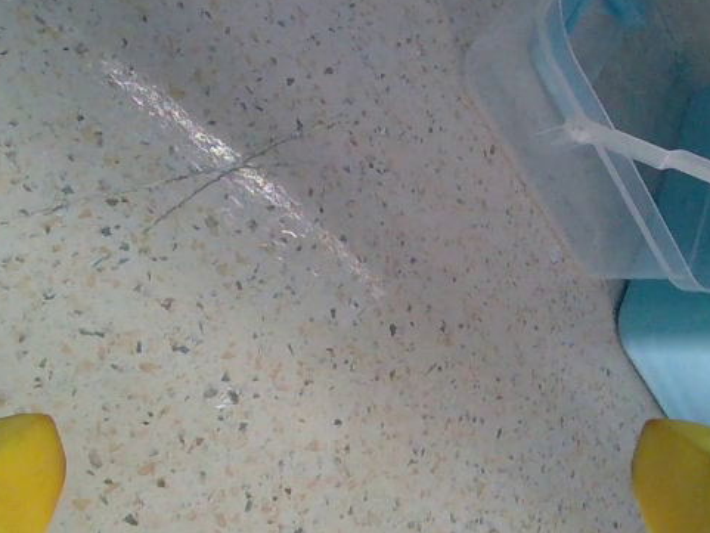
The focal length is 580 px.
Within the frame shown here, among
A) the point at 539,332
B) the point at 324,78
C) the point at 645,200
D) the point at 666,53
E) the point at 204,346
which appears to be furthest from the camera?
the point at 666,53

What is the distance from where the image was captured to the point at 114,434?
14.6cm

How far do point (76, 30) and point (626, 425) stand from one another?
311 millimetres

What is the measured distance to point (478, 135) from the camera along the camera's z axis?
0.258 meters

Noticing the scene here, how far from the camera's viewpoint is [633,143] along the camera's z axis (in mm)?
227

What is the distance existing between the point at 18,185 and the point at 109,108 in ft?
0.106

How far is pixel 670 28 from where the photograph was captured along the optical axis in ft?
1.395

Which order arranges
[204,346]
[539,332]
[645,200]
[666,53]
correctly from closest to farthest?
[204,346] < [645,200] < [539,332] < [666,53]

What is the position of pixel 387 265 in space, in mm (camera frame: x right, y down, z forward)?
(12, -1, 214)

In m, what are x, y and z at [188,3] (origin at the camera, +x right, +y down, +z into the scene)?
(-0.052, -0.081, 0.171)

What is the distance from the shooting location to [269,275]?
180 millimetres

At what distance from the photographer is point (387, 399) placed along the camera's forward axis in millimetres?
206

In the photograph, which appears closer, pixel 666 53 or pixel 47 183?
pixel 47 183

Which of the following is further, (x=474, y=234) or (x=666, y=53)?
(x=666, y=53)

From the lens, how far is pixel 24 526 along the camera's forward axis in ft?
0.277

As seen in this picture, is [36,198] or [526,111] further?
[526,111]

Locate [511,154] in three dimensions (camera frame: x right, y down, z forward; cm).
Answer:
(7.2, -5.2, 26.3)

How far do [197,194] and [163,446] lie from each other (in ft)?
0.232

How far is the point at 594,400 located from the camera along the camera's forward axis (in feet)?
0.966

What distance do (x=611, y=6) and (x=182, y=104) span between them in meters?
0.310

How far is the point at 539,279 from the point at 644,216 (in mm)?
56

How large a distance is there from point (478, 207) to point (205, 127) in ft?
0.424

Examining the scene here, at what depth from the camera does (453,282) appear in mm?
236
